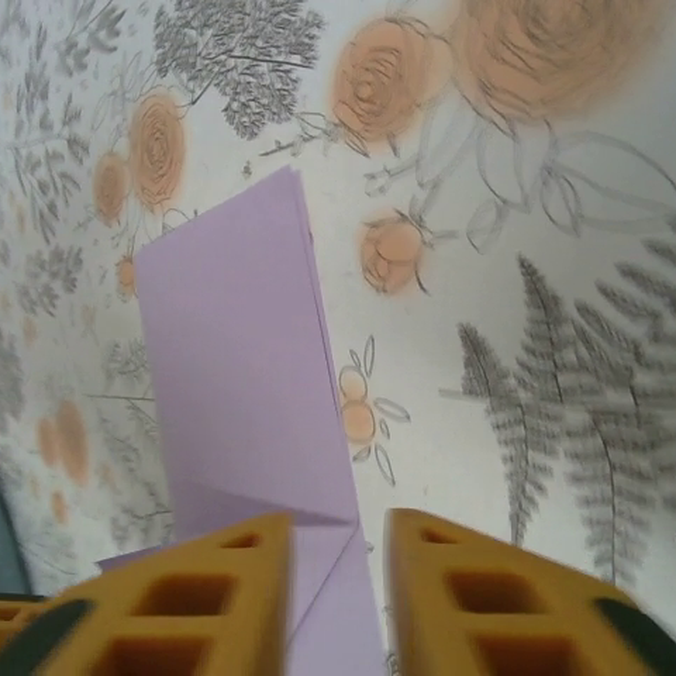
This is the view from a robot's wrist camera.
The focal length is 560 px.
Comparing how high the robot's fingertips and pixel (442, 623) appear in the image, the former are higher.
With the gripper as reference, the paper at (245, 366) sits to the left.
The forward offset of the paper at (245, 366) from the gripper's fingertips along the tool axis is 85 millimeters.
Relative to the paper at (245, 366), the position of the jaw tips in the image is lower.
